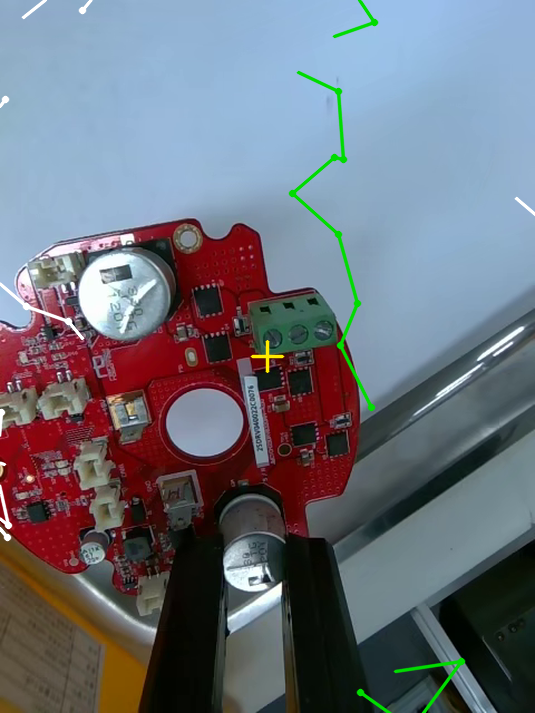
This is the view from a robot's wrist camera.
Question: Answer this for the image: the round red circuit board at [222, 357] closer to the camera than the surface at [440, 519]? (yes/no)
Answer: Yes

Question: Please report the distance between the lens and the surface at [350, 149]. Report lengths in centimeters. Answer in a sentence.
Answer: The camera is separated from the surface at [350, 149] by 14.8 cm.

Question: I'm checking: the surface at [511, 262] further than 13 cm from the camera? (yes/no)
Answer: Yes

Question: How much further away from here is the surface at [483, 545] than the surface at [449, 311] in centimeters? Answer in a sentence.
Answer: How much farther the surface at [483, 545] is than the surface at [449, 311] from the camera: 5.4 cm.

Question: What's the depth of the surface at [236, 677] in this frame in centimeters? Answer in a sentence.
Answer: The surface at [236, 677] appears at a camera distance of 22.2 cm.

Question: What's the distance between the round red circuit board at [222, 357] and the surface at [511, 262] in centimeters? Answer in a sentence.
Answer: The straight-line distance between the round red circuit board at [222, 357] and the surface at [511, 262] is 13.8 cm.

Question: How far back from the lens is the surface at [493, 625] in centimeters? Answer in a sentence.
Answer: The camera sees the surface at [493, 625] at a depth of 42.1 cm.

